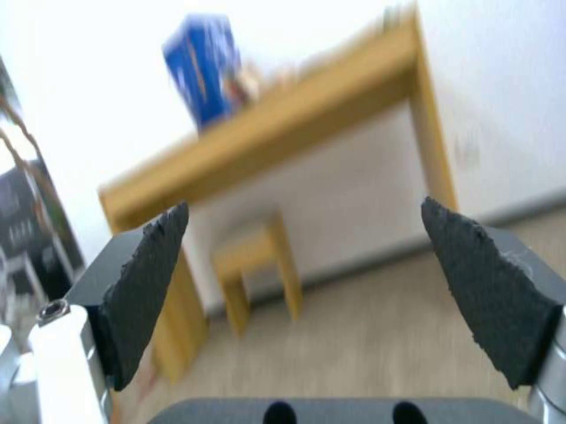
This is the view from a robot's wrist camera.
[INFO] nearest pick (the blue box at pixel (x=204, y=66), pixel (x=196, y=212)): The blue box at pixel (x=204, y=66)
[INFO] the blue box at pixel (x=204, y=66) distance from pixel (x=160, y=26): 0.63 meters
[INFO] lens-to-pixel (x=479, y=199) distance: 1.32 meters
[INFO] shallower of pixel (x=308, y=345) and pixel (x=283, y=184): Pixel (x=308, y=345)
[INFO] measured depth of pixel (x=160, y=26): 1.55 meters
[INFO] pixel (x=484, y=53) observed depth: 1.19 meters
